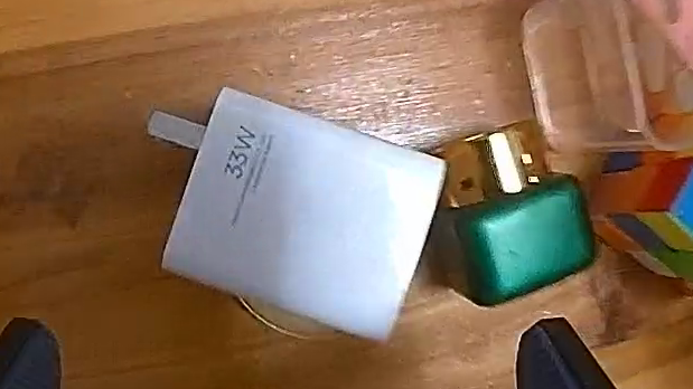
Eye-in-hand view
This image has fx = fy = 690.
Which sideways nudge to the white charger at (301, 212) is the risky one with the gold cap at (494, 162) nearby, left or right from the camera's view?
Answer:
Right
Passing an item from the spot of the white charger to the spot of the gold cap at (494, 162), which image direction does it move: left or right?
Answer:
Right
